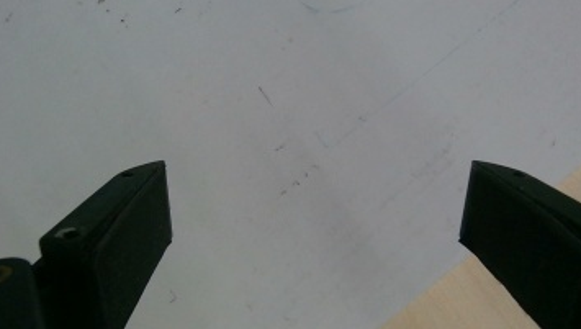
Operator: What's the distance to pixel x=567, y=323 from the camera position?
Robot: Roughly 6.7 centimeters
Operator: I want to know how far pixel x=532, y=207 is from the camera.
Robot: Roughly 7.4 centimeters
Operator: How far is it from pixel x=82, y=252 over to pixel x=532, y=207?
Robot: Roughly 8.7 centimeters
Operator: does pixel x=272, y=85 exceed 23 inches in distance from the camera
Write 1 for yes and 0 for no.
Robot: 0
